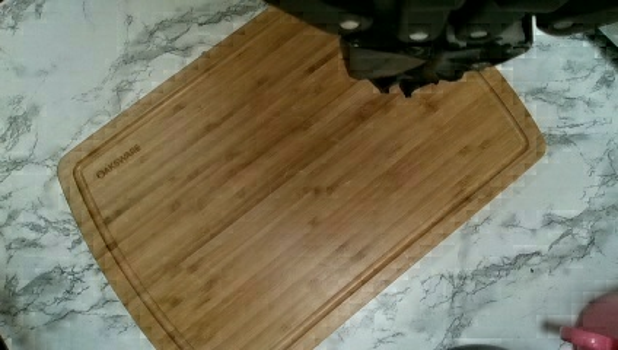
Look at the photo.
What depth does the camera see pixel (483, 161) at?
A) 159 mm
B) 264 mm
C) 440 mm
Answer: C
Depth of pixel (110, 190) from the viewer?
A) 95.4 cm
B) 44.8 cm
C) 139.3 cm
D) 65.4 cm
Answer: B
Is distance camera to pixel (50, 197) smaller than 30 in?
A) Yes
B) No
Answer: A
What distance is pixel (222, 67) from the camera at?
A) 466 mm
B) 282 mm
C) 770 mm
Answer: A
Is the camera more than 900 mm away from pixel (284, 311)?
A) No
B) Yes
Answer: A
